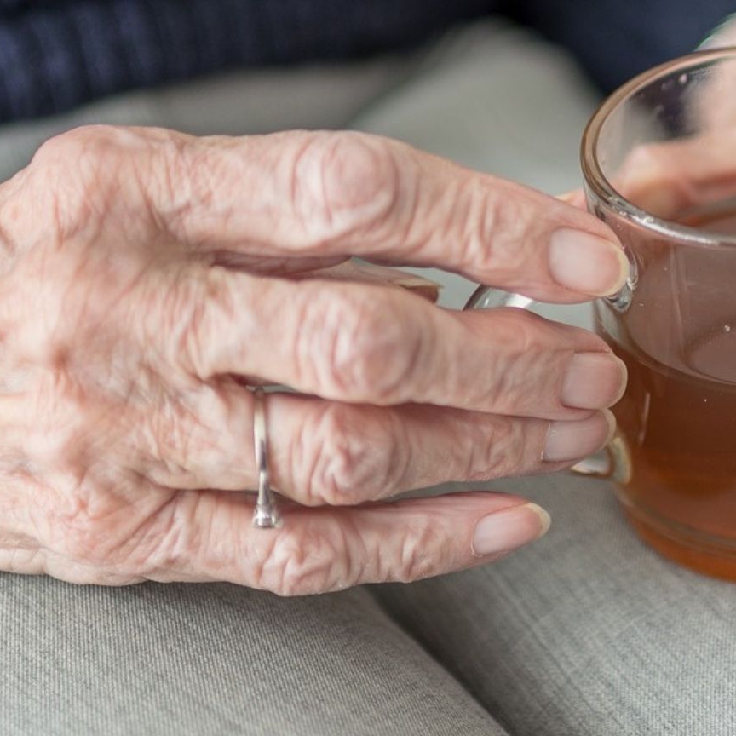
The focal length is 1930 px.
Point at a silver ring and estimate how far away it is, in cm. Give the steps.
Position in the image: (263, 463)
Opposite edges: (258, 387), (266, 527)
Size in the image = √((266 − 258)² + (527 − 387)²) = 140 px
Physical size ≈ 2.7 cm
Distance from the camera = focal length × physical size / size in the image = 1930 × 2.7 / 140 = 37.2 cm
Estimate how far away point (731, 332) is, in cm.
37.2
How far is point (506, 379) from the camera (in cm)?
35.5
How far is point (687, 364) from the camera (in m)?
0.377
